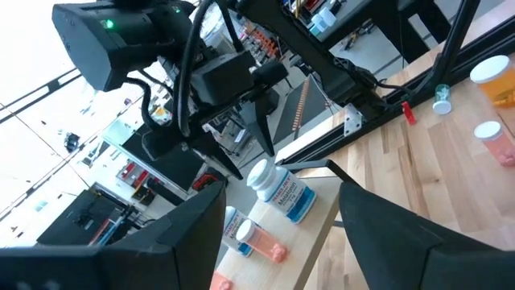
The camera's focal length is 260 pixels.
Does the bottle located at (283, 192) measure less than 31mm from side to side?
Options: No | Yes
No
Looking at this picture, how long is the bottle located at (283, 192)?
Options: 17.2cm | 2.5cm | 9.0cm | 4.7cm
9.0cm
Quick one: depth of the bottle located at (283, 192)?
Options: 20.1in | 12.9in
12.9in
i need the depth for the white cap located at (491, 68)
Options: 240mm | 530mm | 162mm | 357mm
357mm
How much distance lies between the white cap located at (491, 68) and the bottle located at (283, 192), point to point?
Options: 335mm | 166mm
335mm
